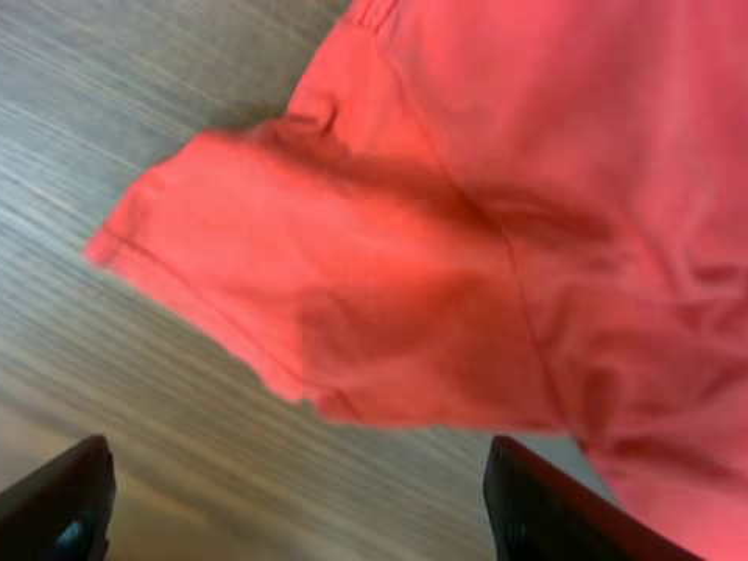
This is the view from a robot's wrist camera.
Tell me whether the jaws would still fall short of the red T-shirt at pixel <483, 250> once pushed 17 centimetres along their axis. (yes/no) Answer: no
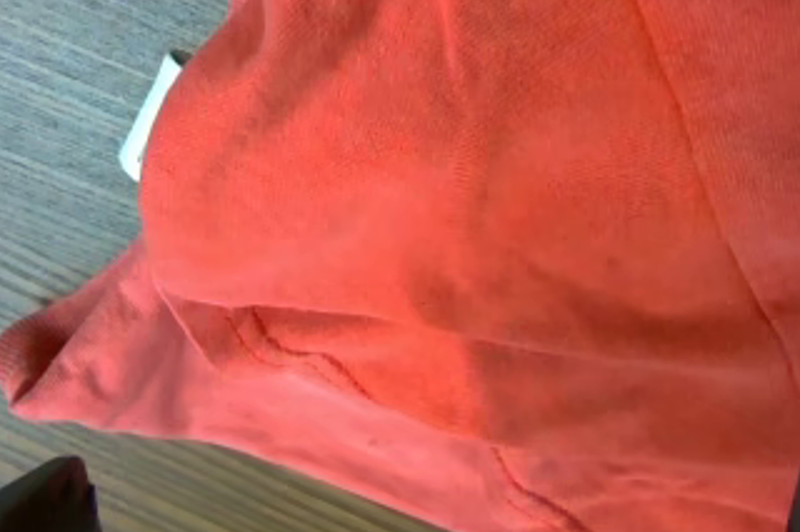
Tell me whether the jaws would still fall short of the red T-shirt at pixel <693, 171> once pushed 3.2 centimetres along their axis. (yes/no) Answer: yes
